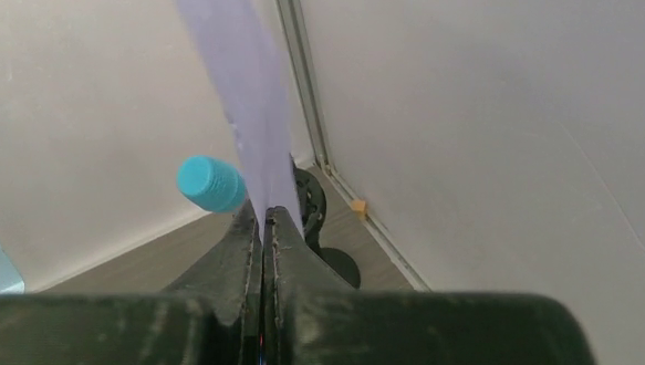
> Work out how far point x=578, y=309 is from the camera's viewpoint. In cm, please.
The depth is 45.8 centimetres.
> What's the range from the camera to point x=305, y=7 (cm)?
73.5 centimetres, roughly.
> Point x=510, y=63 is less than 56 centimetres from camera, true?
yes
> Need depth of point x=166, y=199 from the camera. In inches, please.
The depth is 34.6 inches.
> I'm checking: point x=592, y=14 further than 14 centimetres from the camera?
yes
